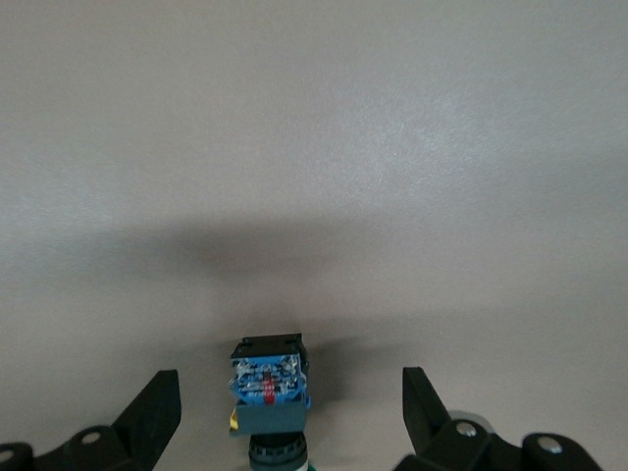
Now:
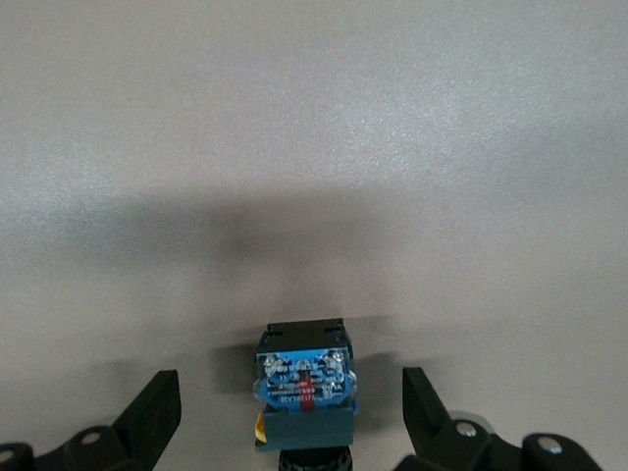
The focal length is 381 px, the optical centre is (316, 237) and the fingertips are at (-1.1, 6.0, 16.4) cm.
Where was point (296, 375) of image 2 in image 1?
[261, 375]
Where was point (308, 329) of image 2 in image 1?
[273, 341]
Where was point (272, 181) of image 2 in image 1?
[256, 211]
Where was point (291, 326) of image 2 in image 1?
[261, 339]
